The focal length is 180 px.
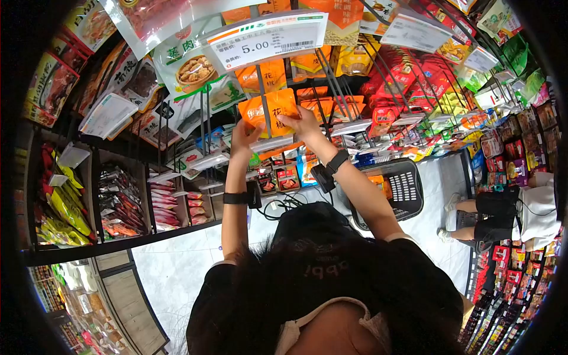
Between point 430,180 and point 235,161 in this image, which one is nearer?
point 235,161

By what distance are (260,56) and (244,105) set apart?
0.916 ft

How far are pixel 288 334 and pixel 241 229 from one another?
286 millimetres

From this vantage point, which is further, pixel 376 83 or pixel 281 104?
pixel 376 83

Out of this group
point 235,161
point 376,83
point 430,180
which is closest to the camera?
point 235,161

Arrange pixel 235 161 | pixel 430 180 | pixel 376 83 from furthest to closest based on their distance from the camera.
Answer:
1. pixel 430 180
2. pixel 376 83
3. pixel 235 161

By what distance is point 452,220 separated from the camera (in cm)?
131.5

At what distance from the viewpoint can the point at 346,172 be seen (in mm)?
378

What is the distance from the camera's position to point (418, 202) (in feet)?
3.229

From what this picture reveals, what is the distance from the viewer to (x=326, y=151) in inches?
15.29

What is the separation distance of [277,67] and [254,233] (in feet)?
4.113

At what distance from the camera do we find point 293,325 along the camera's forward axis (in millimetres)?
133

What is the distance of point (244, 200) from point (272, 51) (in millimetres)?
329

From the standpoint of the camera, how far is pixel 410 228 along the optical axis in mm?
1374

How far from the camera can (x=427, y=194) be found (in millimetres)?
1377

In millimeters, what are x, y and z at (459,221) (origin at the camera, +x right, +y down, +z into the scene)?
(1756, 423, 1253)

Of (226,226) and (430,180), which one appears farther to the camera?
(430,180)

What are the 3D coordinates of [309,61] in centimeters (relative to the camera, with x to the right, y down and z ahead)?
(5.7, -36.5, 46.9)

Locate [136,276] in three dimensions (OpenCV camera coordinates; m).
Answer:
(-1.748, 1.082, 1.266)

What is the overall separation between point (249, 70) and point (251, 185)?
0.988 ft

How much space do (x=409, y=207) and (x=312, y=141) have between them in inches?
41.01

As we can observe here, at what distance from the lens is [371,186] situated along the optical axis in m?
0.349

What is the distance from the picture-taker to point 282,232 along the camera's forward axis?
1.765 feet
